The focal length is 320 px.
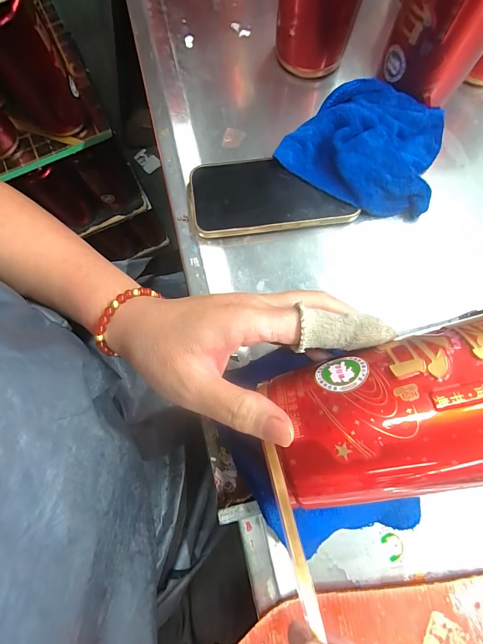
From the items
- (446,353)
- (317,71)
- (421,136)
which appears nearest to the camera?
(446,353)

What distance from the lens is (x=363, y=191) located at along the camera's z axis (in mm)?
289

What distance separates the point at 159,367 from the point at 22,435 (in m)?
0.071

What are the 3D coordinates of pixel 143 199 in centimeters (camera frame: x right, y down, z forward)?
(-22.7, -28.5, 73.2)

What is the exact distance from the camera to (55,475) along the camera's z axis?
0.162m

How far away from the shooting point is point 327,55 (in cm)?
33.1

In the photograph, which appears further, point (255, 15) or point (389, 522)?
point (255, 15)

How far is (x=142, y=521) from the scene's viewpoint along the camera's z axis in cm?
24.4

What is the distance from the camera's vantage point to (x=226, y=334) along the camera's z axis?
17.1cm

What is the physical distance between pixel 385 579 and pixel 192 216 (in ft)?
1.127

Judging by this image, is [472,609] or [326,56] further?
[326,56]

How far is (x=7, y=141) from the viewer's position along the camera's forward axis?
500 mm

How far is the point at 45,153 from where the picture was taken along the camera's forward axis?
51.8 centimetres

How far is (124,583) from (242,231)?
0.292 metres

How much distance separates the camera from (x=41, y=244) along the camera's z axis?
0.230 metres

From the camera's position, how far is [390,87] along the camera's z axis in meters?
0.291

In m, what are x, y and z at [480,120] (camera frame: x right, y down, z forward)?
(0.243, -0.205, 0.321)

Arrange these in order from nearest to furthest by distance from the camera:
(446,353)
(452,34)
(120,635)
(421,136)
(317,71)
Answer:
(446,353) < (120,635) < (452,34) < (421,136) < (317,71)

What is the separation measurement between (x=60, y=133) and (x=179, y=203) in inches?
14.74

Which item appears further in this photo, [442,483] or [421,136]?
[421,136]

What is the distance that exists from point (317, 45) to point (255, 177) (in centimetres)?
15.7

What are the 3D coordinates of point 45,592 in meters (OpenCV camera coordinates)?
(-0.093, 0.128, 0.149)

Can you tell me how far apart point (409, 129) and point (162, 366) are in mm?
311
